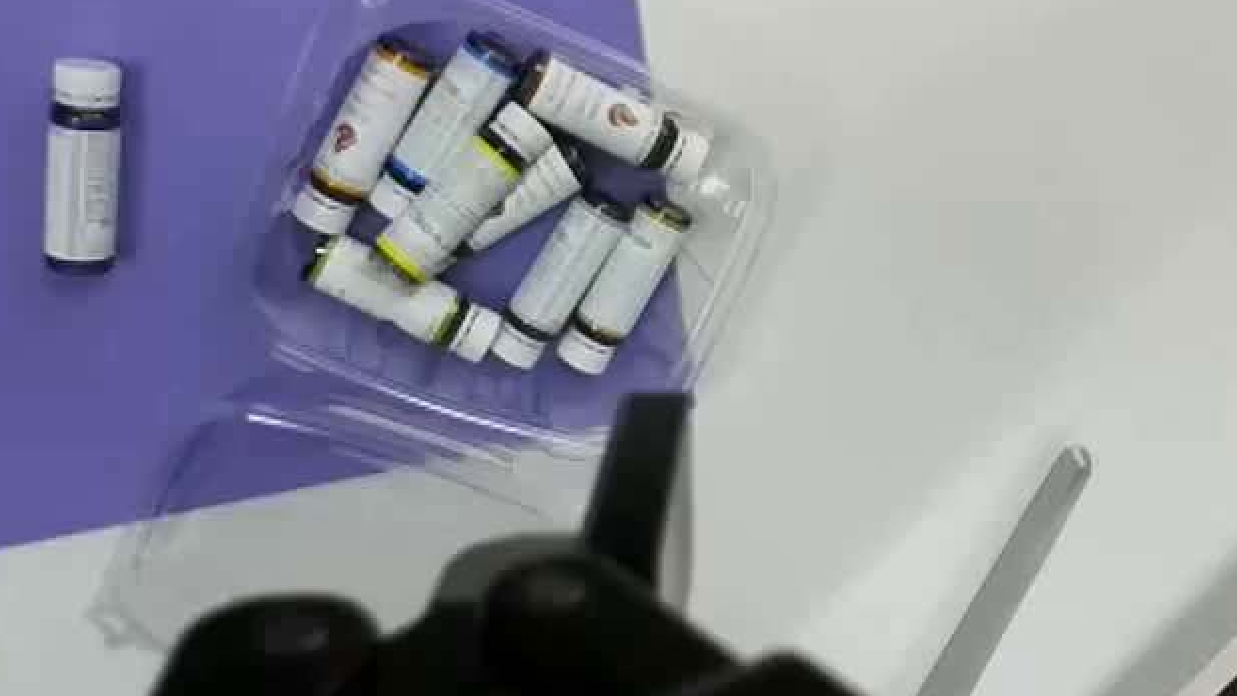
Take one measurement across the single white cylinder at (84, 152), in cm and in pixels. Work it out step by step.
Actual size: about 7.7 cm
Endpoints: (78, 265), (89, 59)
Apparent size = sqrt((89 - 78)^2 + (265 - 59)^2) = 206 px
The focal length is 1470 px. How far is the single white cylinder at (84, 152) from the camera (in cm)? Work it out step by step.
Depth = focal length * actual size / apparent size = 1470 * 7.7 / 206 = 54.9 cm
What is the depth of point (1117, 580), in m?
0.765
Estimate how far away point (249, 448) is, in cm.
60.9
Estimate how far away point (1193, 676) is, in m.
0.802
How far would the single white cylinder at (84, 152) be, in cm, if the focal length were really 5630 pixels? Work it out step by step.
Depth = focal length * actual size / apparent size = 5630 * 7.7 / 206 = 210.4 cm
